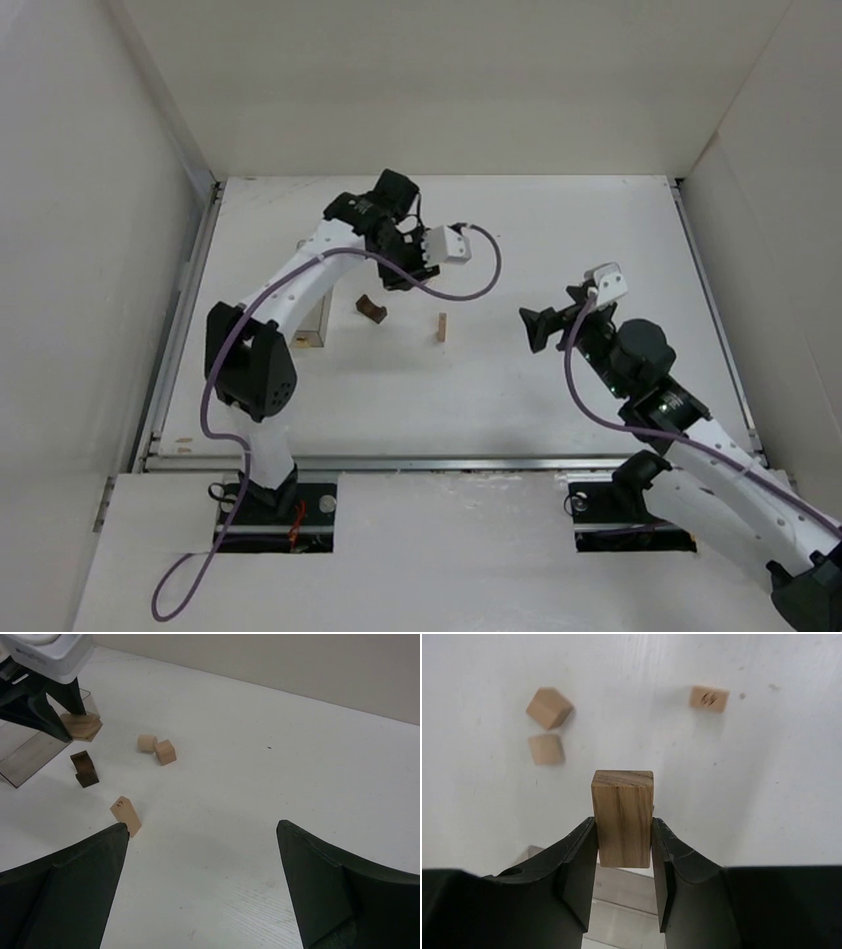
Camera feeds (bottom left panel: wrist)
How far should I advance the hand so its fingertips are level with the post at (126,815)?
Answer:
I'd say 5.0 inches.
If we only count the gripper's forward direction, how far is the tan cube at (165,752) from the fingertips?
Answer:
The tan cube at (165,752): 10.8 inches.
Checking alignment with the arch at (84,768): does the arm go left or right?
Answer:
Left.
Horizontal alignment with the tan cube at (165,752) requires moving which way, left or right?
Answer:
Left!
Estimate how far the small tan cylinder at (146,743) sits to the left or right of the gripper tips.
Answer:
4.5 inches to the left, roughly.
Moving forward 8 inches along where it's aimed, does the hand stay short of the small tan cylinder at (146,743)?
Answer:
Yep
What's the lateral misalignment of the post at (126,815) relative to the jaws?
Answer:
Maybe 4.4 inches to the left.
